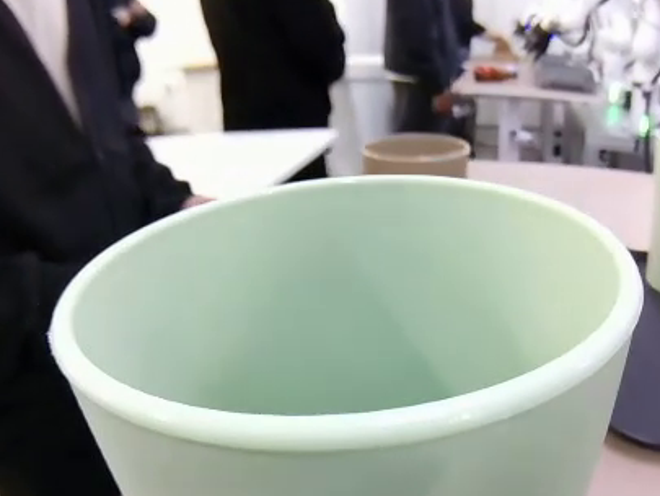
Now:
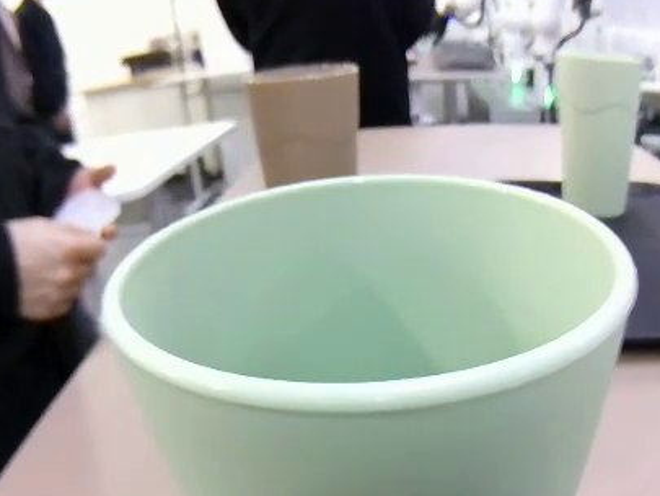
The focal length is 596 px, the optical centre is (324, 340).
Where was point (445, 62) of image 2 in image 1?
[545, 81]
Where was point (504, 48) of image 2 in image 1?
[603, 66]
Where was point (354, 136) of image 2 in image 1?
hidden
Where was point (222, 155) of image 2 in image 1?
hidden
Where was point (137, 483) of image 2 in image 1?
out of view
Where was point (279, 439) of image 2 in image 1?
on the gripper
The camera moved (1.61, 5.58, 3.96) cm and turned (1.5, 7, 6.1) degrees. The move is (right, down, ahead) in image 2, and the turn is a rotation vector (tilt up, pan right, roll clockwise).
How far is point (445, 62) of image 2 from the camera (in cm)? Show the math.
Same point in image 1: (545, 81)
Lens distortion: too large to triangulate
Estimated depth ≈ 204.7 cm
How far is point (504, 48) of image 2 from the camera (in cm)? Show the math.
Same point in image 1: (603, 66)
Lens distortion: too large to triangulate
Estimated depth ≈ 264.4 cm
